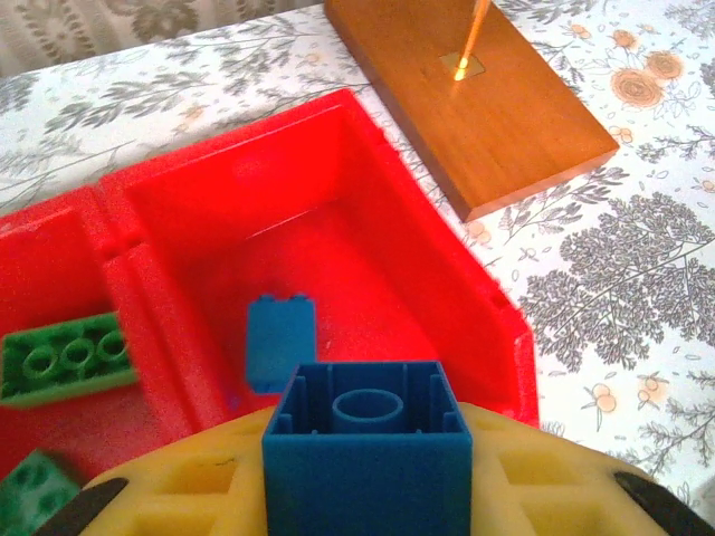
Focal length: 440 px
1. I want to know how far the surface at (x=526, y=183) is from the camera. In cm, please.
About 26.8 centimeters
2. I want to know how far the surface at (x=54, y=117) is from the camera. In cm, please.
About 28.4 centimeters
3. I want to know how far the sorted green bricks at (x=65, y=357) is from the camera. In cm, please.
About 19.9 centimeters
4. I want to know how far the blue brick at (x=364, y=458) is from the camera. In cm, please.
About 6.8 centimeters
5. I want to know how far the surface at (x=289, y=82) is from the camera. In cm, please.
About 31.1 centimeters
6. I want to know how far the surface at (x=12, y=315) is from the camera. In cm, please.
About 20.1 centimeters
